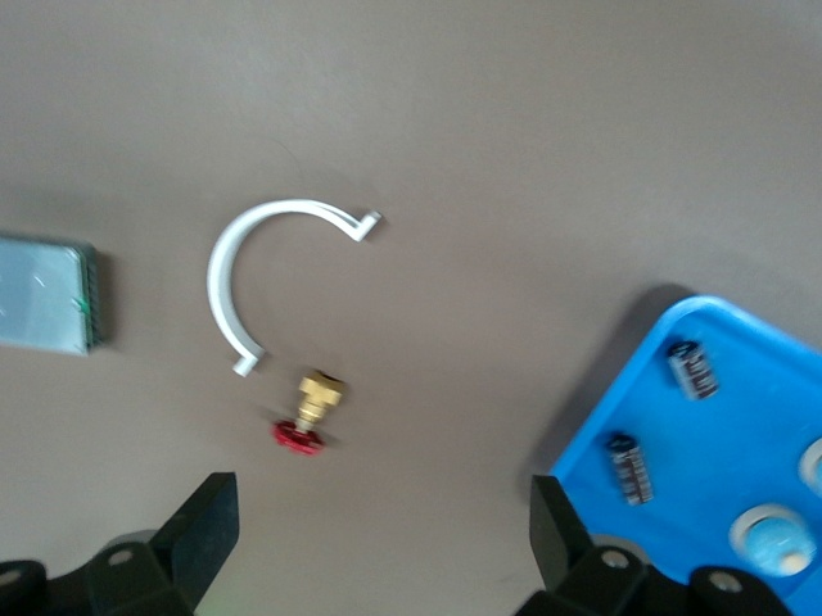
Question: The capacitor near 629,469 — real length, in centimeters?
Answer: It measures roughly 7.1 centimeters.

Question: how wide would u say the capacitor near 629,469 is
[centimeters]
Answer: roughly 2.9 centimeters

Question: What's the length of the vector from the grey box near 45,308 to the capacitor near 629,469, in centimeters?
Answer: Straight line: 55.5 centimeters.

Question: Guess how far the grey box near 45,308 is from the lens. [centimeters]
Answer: The depth is 44.7 centimeters.

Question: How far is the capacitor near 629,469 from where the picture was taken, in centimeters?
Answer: Its depth is about 46.0 centimeters.

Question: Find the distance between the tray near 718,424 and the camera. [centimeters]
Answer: I'd say 47.3 centimeters.

